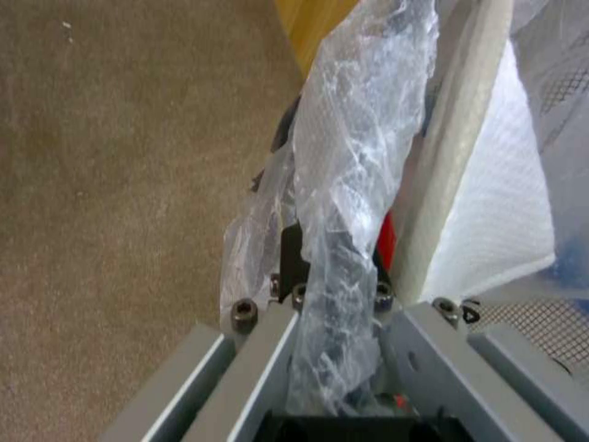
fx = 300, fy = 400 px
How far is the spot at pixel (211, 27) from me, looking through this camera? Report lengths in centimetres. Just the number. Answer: 70.1
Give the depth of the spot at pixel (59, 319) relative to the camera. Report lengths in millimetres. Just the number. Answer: 417
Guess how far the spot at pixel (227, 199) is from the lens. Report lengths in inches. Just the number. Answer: 23.2
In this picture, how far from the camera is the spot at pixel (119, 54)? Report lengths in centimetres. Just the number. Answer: 57.8
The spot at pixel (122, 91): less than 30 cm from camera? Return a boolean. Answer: False
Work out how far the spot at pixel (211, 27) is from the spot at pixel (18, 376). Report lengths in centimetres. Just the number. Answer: 61.0
